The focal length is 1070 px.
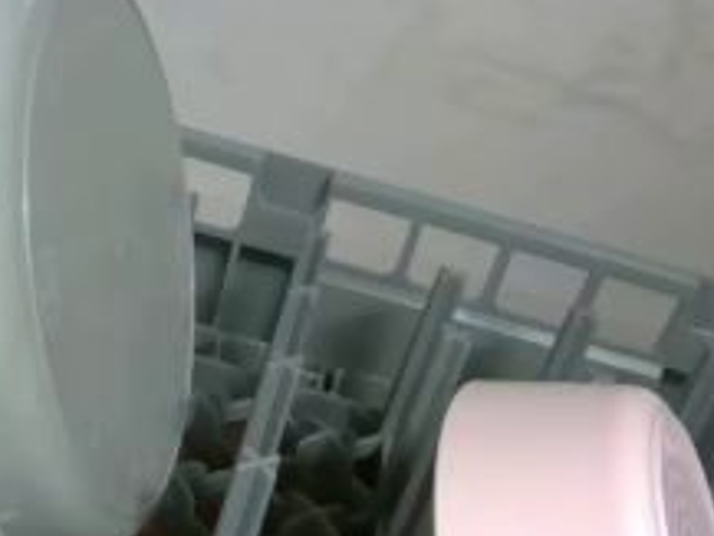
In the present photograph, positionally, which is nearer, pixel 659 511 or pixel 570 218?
pixel 659 511

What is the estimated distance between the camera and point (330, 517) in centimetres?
37.5

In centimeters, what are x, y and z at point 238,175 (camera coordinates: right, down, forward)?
(-5.6, -4.2, 49.5)

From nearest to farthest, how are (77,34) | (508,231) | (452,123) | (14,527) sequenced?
(14,527) < (77,34) < (508,231) < (452,123)

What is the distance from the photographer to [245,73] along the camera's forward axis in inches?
23.39

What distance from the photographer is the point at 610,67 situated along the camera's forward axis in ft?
1.93

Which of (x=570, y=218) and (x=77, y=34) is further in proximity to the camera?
(x=570, y=218)

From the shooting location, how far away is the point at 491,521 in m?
0.26

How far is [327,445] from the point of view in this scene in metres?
0.42

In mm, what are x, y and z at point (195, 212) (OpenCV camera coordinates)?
(-77, -26, 501)

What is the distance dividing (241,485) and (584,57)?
0.39 meters

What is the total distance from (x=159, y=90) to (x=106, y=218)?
7.8cm

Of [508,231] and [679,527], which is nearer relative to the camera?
[679,527]

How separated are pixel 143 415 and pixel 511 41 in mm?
352

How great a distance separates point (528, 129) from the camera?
60.2 centimetres

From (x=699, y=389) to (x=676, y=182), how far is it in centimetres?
16.1

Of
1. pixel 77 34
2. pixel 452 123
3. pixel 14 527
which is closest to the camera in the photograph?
pixel 14 527

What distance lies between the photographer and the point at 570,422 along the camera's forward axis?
279 mm

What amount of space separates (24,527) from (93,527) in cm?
2.3

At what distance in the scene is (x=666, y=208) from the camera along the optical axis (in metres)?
0.62

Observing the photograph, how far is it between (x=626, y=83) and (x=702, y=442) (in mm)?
198

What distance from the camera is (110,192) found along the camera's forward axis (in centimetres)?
28.9

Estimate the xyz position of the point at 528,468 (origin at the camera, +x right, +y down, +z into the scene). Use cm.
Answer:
(4.1, 4.9, 26.5)
